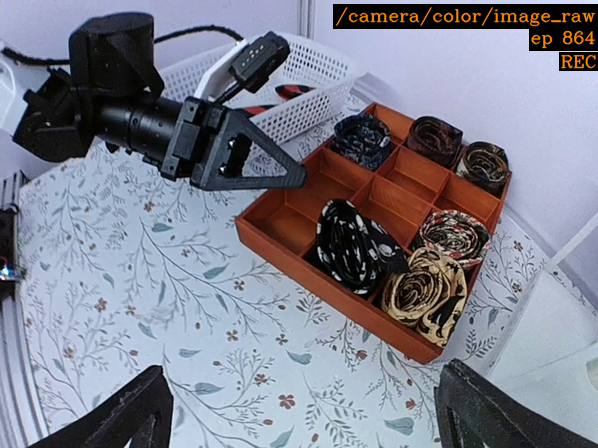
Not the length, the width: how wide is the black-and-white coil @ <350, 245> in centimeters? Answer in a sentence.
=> I'd put it at 8.8 cm.
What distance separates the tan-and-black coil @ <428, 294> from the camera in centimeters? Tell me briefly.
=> About 30.0 cm.
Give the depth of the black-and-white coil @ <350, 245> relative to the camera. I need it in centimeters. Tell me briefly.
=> Maybe 32.8 cm.
